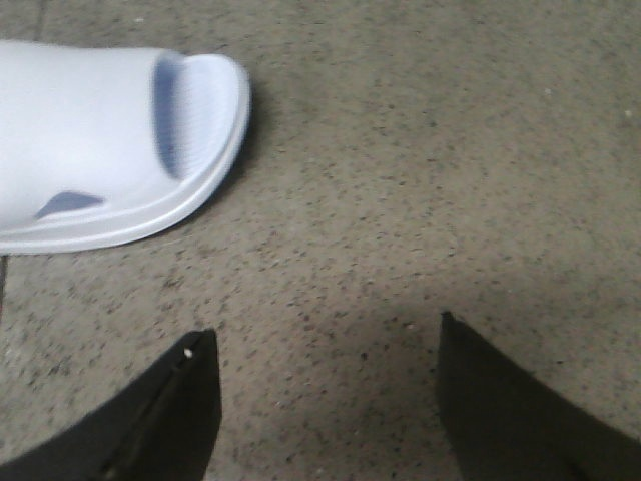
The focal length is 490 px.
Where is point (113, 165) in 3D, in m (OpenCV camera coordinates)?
(-0.098, -0.030, 0.239)

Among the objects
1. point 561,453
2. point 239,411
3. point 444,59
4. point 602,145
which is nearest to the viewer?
point 561,453

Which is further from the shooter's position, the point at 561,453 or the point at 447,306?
the point at 447,306

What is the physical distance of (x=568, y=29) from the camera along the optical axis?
329 millimetres

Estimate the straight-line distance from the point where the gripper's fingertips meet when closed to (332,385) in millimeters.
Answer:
124

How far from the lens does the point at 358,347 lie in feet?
0.79

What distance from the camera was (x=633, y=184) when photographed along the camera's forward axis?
0.910 feet

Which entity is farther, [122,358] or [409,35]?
[409,35]

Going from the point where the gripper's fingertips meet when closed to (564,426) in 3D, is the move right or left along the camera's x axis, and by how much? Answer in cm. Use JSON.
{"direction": "right", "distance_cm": 3.3}

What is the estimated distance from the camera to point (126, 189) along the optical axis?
0.796 feet

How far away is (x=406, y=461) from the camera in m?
0.22

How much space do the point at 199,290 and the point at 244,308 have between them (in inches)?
1.01

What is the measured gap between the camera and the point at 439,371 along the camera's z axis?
11.5 centimetres

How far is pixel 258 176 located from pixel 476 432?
0.21 m

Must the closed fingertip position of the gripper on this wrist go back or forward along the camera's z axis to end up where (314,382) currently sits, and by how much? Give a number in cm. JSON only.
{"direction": "forward", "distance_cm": 11.8}

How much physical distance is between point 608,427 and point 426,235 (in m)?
0.20

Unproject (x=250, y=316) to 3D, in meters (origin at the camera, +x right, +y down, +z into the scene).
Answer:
(-0.033, 0.044, 0.248)

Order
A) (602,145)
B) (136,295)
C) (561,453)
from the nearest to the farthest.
(561,453), (136,295), (602,145)

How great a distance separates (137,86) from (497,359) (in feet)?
0.74

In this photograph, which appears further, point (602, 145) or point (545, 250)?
point (602, 145)

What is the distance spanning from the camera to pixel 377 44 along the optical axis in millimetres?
324

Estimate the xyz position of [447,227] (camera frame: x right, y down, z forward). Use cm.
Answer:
(7.0, 0.0, 26.7)

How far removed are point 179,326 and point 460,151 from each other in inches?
7.19

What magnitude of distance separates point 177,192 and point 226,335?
76 millimetres

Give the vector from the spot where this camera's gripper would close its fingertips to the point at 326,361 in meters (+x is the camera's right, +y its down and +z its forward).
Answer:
(0.001, 0.032, 0.122)

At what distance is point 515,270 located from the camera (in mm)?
257

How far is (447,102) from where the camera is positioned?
0.995 ft
